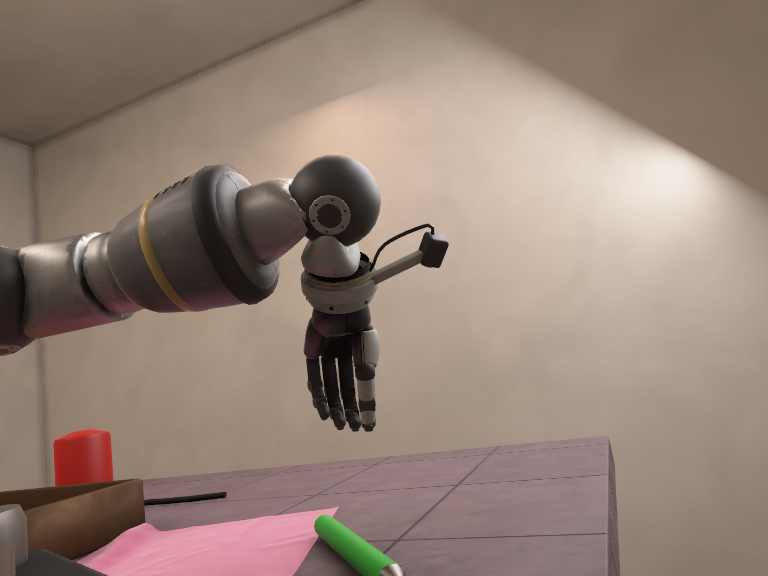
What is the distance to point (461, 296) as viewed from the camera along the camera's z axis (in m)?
2.026

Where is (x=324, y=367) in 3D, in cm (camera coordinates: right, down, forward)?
(-5.8, 7.7, 51.8)

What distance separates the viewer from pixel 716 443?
1.663 meters

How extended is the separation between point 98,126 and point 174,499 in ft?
8.674

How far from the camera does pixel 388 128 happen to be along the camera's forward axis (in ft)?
7.273

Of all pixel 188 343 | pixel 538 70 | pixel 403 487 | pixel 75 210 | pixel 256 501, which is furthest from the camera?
pixel 75 210

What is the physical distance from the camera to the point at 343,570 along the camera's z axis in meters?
0.452

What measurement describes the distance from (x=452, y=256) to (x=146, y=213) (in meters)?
1.710

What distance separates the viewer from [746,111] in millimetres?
1720

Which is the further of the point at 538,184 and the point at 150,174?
the point at 150,174

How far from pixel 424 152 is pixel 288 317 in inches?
35.60

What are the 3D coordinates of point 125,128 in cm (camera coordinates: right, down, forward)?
(-137.0, -84.6, 282.3)

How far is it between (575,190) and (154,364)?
2053 millimetres

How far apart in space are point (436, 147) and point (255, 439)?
145.6 cm

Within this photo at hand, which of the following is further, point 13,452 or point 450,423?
point 13,452

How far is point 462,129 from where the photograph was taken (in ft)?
6.857

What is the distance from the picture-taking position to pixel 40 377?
287.9 centimetres

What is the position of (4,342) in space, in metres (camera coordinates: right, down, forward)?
(-0.308, 0.044, 0.432)

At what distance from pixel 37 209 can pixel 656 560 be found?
3.407 metres

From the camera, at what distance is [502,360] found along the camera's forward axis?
76.48 inches

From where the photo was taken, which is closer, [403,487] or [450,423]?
[403,487]

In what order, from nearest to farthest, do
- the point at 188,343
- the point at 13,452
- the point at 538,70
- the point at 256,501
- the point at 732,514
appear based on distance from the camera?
the point at 256,501, the point at 732,514, the point at 538,70, the point at 188,343, the point at 13,452

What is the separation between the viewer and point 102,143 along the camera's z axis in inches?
113.40
